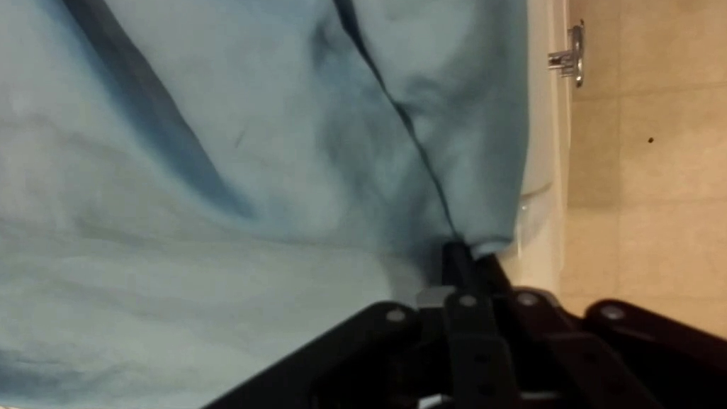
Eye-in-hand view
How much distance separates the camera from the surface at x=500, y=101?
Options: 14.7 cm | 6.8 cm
14.7 cm

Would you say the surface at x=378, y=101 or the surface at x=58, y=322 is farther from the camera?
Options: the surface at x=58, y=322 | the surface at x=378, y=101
the surface at x=58, y=322

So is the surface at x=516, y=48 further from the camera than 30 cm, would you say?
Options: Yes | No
No

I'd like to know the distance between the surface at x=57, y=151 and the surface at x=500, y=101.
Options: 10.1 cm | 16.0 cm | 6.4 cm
16.0 cm

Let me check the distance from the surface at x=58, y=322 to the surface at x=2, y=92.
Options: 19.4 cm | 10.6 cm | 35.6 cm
10.6 cm

